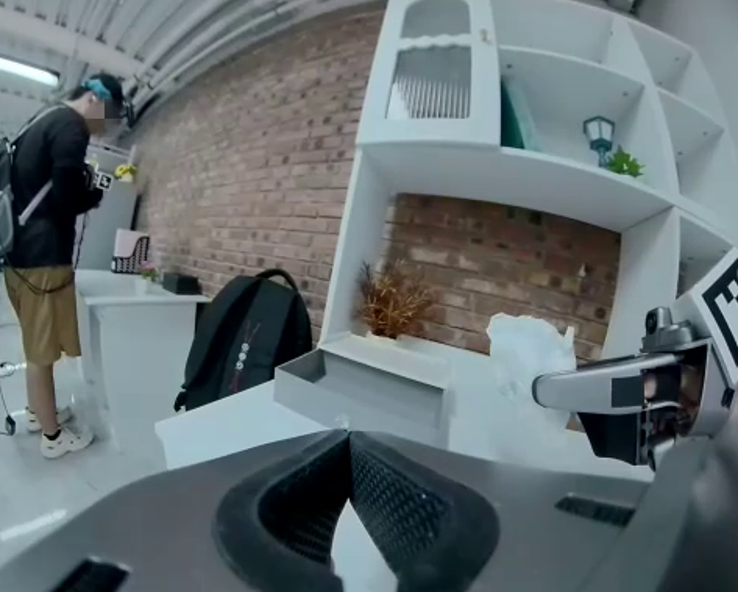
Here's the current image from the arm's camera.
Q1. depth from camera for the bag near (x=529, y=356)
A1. 0.170 m

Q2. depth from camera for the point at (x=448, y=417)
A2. 0.381 m

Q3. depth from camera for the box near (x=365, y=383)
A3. 0.414 m

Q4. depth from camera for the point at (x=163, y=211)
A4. 1.328 m

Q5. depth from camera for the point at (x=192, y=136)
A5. 1.242 m

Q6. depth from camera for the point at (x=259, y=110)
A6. 1.023 m

